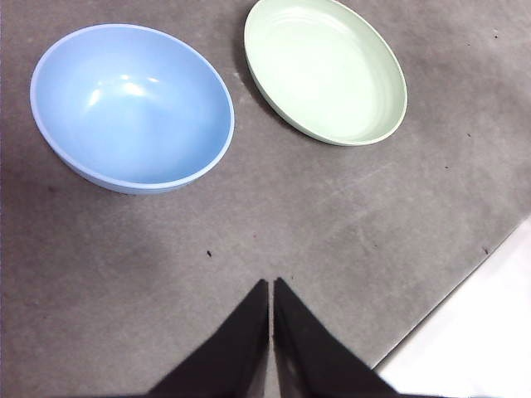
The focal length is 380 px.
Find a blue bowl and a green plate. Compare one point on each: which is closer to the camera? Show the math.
Blue bowl: pixel (133, 104), depth ≈ 31.5 cm
Green plate: pixel (325, 69), depth ≈ 43.6 cm
Depths: 31.5 < 43.6
Closer to the camera: blue bowl
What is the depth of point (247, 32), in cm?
37.6
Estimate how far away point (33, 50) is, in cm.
30.8
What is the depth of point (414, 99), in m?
0.488
